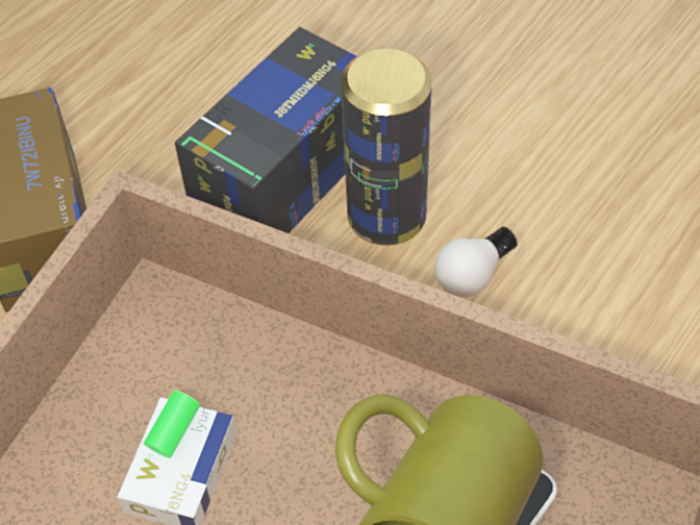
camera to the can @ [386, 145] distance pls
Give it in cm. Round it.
Maybe 70 centimetres.
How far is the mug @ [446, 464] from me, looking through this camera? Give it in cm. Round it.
That's 57 centimetres.
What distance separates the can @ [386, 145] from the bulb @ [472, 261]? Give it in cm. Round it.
Straight line: 9 centimetres.
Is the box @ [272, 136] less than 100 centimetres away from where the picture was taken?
yes
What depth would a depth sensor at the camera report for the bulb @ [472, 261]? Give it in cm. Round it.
74 centimetres, roughly.
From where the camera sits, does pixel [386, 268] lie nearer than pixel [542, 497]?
no
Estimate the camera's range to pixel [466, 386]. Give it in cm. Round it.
Its depth is about 72 centimetres.
